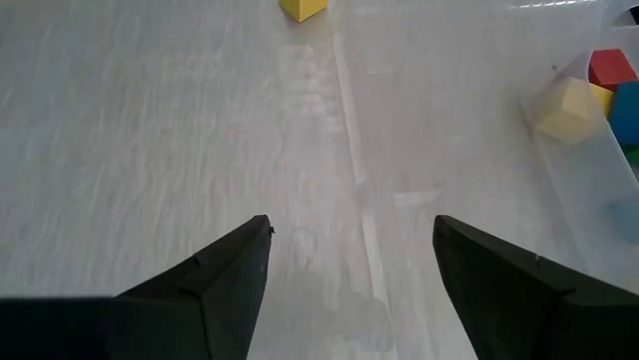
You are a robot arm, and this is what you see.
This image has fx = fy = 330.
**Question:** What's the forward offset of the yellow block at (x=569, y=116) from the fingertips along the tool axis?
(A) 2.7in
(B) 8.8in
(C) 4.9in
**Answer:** (C)

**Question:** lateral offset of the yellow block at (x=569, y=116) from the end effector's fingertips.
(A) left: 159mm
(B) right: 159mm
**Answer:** (B)

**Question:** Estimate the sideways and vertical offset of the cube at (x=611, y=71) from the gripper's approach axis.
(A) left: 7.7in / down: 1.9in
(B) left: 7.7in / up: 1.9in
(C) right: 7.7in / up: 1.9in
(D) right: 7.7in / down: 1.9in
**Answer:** (C)

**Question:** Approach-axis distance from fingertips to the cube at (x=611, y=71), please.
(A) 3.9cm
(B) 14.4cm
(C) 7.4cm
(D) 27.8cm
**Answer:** (B)

